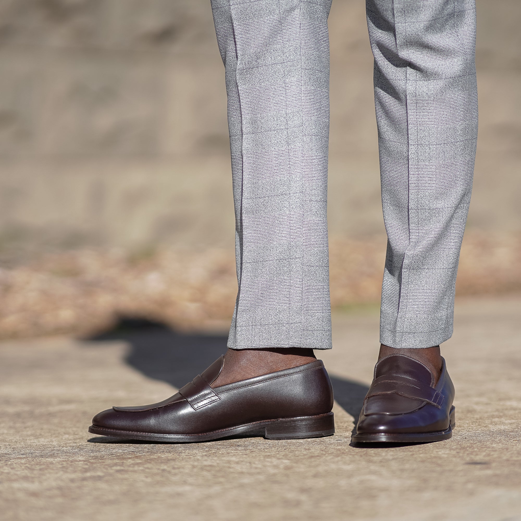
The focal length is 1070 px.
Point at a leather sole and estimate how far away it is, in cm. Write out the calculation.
Location: (245, 429)
Edges: (88, 431), (332, 427)
Size in the image = √((332 - 88)² + (431 - 427)²) = 244 px
Actual size ≈ 30.1 cm
Distance = focal length · actual size / size in the image = 1070 · 30.1 / 244 = 132.0 cm
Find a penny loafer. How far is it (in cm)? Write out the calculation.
Location: (232, 408)
Edges: (88, 429), (332, 396)
Size in the image = √((332 - 88)² + (429 - 396)²) = 246 px
Actual size ≈ 30.3 cm
Distance = focal length · actual size / size in the image = 1070 · 30.3 / 246 = 131.8 cm
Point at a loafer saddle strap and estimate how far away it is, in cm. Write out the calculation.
Location: (405, 389)
Edges: (371, 384), (442, 396)
Size in the image = √((442 - 371)² + (396 - 384)²) = 72 px
Actual size ≈ 8.7 cm
Distance = focal length · actual size / size in the image = 1070 · 8.7 / 72 = 129.3 cm
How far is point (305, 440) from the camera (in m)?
1.308
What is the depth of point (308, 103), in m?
1.312
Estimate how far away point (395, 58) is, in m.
1.320
